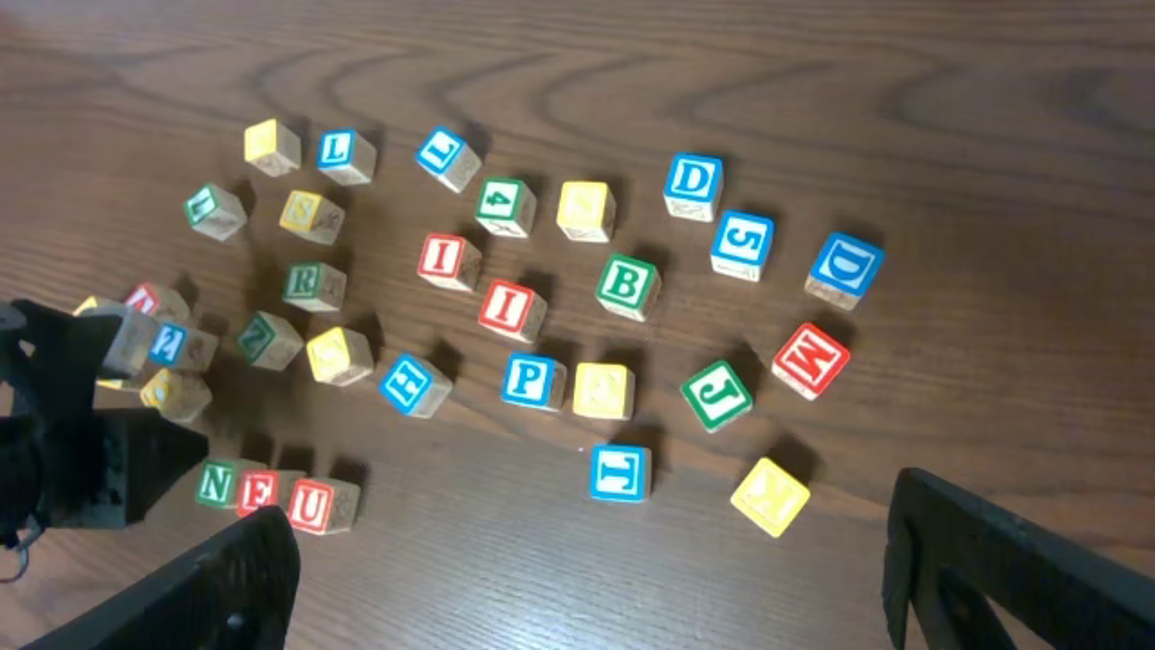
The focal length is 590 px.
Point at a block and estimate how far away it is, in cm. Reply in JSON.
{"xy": [843, 269], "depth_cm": 32.1}
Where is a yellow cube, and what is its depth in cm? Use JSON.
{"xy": [771, 497], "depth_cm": 30.6}
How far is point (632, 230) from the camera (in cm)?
39.5
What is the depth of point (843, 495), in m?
0.323
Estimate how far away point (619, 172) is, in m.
0.408
